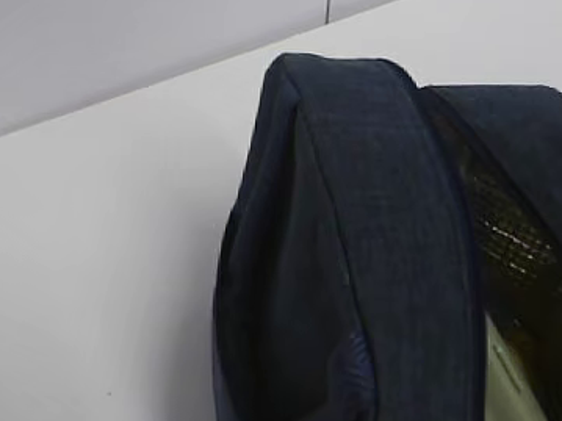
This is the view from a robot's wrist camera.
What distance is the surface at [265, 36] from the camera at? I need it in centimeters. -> 57.1 centimeters
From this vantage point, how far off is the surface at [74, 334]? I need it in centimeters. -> 41.6 centimeters
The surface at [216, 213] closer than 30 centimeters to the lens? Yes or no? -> No
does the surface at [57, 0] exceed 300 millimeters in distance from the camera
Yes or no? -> Yes
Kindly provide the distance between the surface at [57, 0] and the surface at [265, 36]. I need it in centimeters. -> 16.2 centimeters
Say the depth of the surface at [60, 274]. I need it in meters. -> 0.435 meters
